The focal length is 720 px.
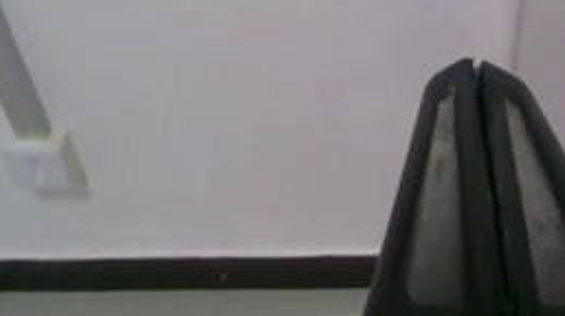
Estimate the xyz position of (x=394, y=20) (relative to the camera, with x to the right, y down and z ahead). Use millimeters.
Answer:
(130, -160, 816)

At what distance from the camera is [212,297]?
3.809ft

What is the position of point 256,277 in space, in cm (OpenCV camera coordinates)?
(-3.7, 18.5, 114.0)

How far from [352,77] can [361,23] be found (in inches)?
3.15

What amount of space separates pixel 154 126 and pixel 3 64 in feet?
0.61

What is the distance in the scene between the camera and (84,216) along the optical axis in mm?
1093

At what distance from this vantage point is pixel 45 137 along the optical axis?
979 millimetres

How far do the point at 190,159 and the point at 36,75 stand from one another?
0.21 meters

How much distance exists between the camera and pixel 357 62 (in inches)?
33.88

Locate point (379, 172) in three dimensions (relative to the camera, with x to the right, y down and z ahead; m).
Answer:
(0.134, 0.020, 0.983)

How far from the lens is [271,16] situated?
833mm

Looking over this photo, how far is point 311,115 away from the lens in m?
0.93

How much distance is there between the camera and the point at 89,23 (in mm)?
865

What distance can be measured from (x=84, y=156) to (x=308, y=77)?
33.3 cm

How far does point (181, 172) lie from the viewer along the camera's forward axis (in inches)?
40.05

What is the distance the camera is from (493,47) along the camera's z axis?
0.82 metres
